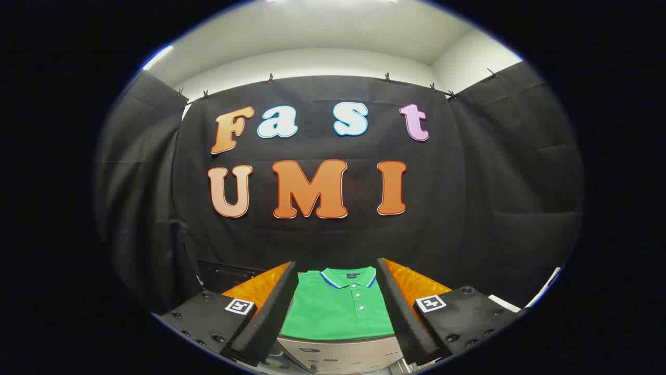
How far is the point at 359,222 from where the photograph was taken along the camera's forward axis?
82.3 cm

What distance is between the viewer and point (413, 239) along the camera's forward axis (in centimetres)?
83.7

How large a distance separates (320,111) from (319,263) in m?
0.935

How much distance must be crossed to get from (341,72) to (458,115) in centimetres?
89.7

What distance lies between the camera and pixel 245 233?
787 mm

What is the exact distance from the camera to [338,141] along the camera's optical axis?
0.818 metres

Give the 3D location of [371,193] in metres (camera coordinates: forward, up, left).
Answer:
(0.827, -0.014, -0.170)

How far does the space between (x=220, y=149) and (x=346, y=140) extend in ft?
2.374

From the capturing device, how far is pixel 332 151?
2.672ft

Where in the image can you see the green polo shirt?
(338, 308)

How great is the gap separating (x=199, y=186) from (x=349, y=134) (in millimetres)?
952

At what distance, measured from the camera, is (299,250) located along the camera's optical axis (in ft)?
2.644

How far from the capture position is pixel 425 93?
0.870m

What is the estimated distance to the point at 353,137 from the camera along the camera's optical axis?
2.703 ft

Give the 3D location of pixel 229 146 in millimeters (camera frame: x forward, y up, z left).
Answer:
(766, 289, 607)
